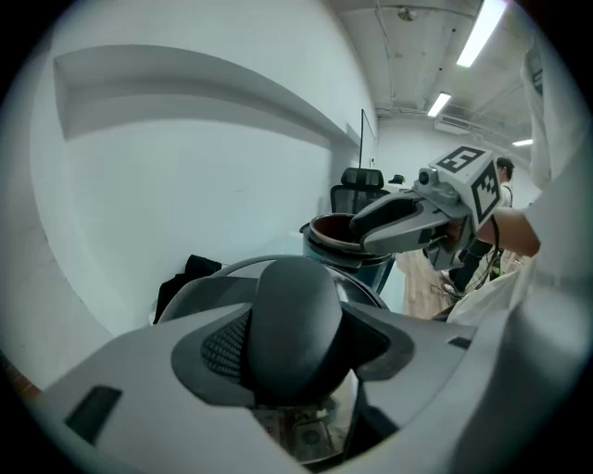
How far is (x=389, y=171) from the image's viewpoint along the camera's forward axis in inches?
142.27

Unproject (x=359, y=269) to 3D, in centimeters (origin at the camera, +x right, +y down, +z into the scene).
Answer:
(12.6, 6.9, 26.0)

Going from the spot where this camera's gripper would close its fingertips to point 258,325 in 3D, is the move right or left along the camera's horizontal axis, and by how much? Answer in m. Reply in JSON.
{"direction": "left", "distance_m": 0.034}

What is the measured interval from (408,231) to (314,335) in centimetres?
12.7

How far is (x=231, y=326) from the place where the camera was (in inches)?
2.85

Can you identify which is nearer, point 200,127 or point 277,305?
point 277,305

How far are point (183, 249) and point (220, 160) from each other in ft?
1.176

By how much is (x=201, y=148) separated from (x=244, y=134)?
0.203m

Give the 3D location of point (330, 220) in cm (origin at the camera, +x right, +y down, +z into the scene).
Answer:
(10.7, -4.5, 43.0)

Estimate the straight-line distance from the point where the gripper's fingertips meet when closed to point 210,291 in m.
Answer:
0.092

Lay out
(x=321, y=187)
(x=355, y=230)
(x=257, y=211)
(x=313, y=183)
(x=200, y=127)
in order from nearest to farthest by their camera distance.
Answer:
(x=355, y=230) → (x=200, y=127) → (x=257, y=211) → (x=313, y=183) → (x=321, y=187)

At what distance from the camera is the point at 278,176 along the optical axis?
75.1 centimetres

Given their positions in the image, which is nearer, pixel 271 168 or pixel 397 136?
pixel 271 168

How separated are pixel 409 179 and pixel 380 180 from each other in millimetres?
3710

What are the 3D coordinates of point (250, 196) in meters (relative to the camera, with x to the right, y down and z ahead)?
(-0.215, -0.181, 0.630)

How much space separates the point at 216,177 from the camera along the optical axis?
467mm

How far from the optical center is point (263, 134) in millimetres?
584

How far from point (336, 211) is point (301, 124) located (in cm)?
73.6

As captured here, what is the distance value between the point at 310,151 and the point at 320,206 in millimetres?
518

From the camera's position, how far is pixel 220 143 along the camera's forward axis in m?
0.433

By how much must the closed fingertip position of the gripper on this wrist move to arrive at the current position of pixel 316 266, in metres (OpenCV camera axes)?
(0.010, -0.025, 0.013)

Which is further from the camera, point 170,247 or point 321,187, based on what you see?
point 321,187

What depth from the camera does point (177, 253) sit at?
402 mm

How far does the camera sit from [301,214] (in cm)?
105.7

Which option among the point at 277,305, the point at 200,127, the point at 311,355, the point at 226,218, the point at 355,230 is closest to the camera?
the point at 311,355

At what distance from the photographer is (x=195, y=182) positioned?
40.6cm

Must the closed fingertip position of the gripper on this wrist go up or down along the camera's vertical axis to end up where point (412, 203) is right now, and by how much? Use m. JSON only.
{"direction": "up", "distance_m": 0.096}
